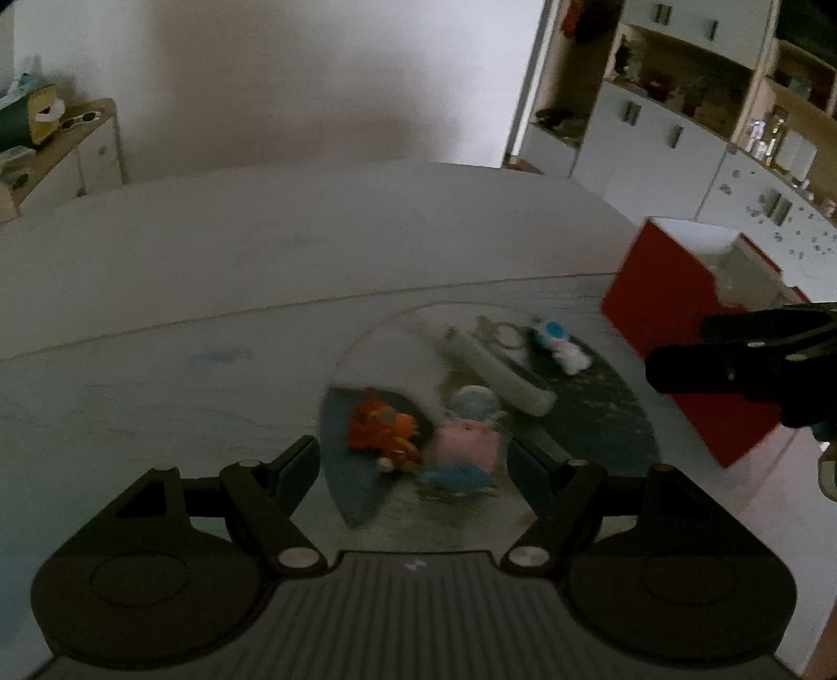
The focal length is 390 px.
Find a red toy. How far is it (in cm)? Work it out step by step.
Pixel: (385, 430)
Opposite edges: (350, 414), (421, 459)
Size in the image = √((421 - 350)² + (459 - 414)²) = 84 px
Physical size ≈ 4.8 cm
Depth = focal length × physical size / size in the image = 390 × 4.8 / 84 = 22.3 cm
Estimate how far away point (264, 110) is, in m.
0.90
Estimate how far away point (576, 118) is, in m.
2.43
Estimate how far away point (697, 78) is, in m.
1.50
